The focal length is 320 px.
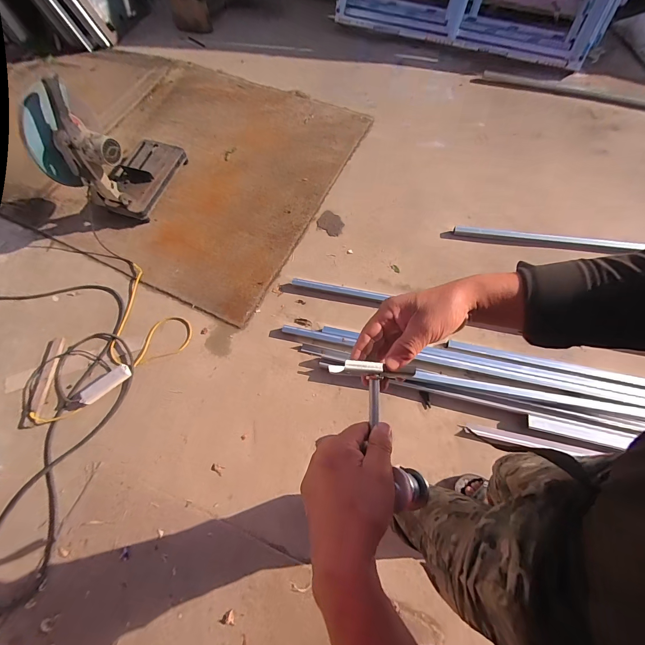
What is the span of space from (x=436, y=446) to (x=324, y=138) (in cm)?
167.3

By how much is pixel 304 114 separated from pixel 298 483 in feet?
6.326

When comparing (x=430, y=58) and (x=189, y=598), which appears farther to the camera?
(x=430, y=58)

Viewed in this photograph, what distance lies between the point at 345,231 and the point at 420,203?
406mm

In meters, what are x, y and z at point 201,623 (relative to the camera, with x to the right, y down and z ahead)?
(-0.361, 0.895, 0.960)

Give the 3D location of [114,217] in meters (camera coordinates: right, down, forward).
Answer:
(-0.981, -0.494, 1.524)

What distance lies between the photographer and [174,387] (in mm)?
1236

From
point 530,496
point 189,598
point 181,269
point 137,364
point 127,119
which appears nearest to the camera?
point 530,496

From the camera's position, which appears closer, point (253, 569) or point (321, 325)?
point (253, 569)

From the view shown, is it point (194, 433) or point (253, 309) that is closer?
point (194, 433)

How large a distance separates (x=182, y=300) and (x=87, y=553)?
0.914 meters

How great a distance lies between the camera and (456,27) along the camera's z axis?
6.686 ft

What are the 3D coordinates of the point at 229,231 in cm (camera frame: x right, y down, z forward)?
(-44.8, -43.9, 155.6)

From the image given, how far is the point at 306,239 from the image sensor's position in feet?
5.062

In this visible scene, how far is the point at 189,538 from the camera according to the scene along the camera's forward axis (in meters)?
1.044

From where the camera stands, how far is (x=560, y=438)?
44.65 inches

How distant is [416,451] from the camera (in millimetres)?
1176

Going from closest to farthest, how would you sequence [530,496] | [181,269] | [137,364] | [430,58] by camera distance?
[530,496] < [137,364] < [181,269] < [430,58]

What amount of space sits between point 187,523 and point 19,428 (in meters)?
0.722

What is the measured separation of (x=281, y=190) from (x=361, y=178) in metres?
0.421

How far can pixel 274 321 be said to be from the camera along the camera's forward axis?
1363mm

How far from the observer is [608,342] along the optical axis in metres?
0.345

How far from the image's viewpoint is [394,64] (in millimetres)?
2061
